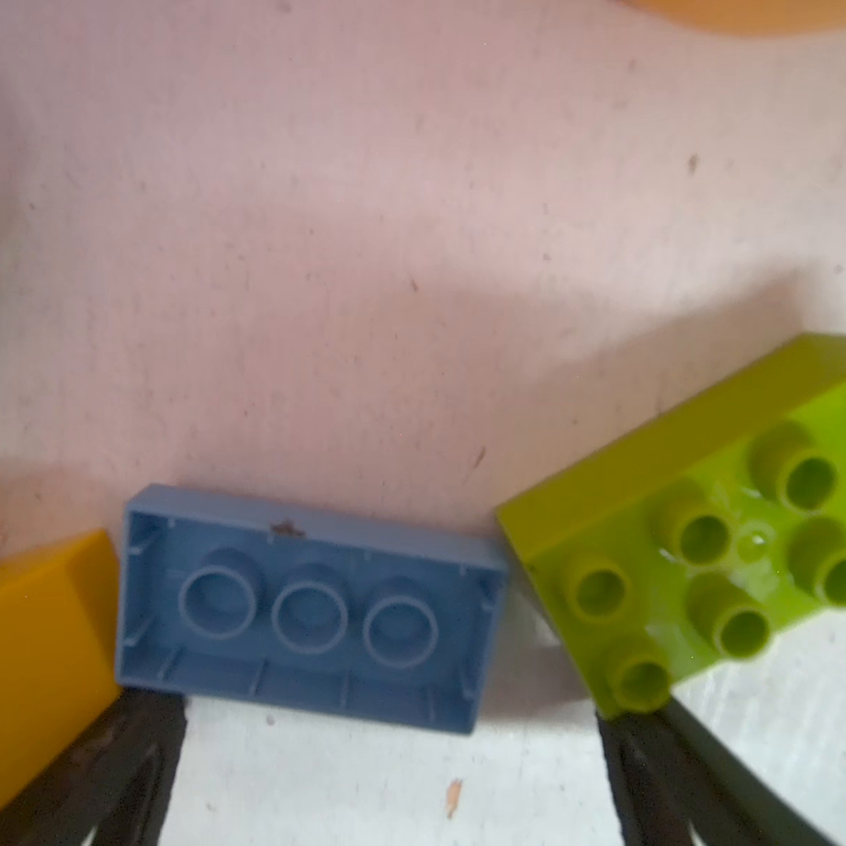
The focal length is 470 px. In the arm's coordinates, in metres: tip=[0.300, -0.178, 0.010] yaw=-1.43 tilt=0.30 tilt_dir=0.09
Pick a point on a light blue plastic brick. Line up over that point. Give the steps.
Light blue plastic brick: pixel (292, 606)
Going straight down, the gripper lands at: (379, 688)
Offset right in the image ~ -0.015 m
Offset up in the image ~ 0.021 m
Image right, in the arm's axes = (cos(yaw), sin(yaw)) = (cos(-1.43), sin(-1.43)) = (0.140, -0.990)
Image up, in the arm's axes = (-sin(yaw), cos(yaw)) = (0.990, 0.140)
Move = offset right * image right + offset up * image up = -0.015 * (0.140, -0.990) + 0.021 * (0.990, 0.140) = (0.019, 0.018) m
Target = tip + move = (0.300, -0.178) + (0.019, 0.018) = (0.319, -0.160) m
Distance to move = sqrt(0.019**2 + 0.018**2) = 0.026 m
Lined up before moving (within 0.02 m)? 0.026 >= 0.02, so no
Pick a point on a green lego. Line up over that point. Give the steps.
Green lego: pixel (739, 518)
Going straight down, the gripper lands at: (379, 688)
Offset right in the image ~ 0.055 m
Offset up in the image ~ 0.039 m
Image right, in the arm's axes = (cos(yaw), sin(yaw)) = (cos(-1.43), sin(-1.43)) = (0.140, -0.990)
Image up, in the arm's axes = (-sin(yaw), cos(yaw)) = (0.990, 0.140)
Move = offset right * image right + offset up * image up = 0.055 * (0.140, -0.990) + 0.039 * (0.990, 0.140) = (0.046, -0.049) m
Target = tip + move = (0.300, -0.178) + (0.046, -0.049) = (0.346, -0.227) m
Distance to move = sqrt(0.046**2 + (-0.049)**2) = 0.067 m
Lined up before moving (within 0.02 m)? 0.067 >= 0.02, so no
